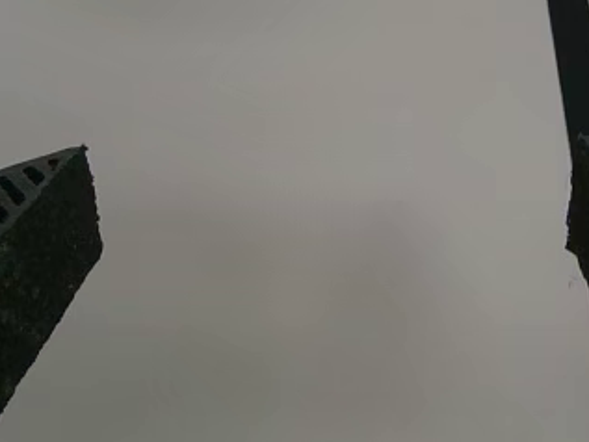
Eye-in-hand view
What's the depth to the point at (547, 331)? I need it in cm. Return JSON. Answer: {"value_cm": 30.0}
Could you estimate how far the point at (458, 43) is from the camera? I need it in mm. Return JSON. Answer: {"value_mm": 401}
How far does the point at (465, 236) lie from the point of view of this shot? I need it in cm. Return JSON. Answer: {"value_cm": 33.0}
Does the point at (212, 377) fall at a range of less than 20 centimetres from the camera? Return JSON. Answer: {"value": false}
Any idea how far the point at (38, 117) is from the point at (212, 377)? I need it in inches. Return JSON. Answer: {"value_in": 7.1}
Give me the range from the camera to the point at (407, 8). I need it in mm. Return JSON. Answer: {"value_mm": 422}
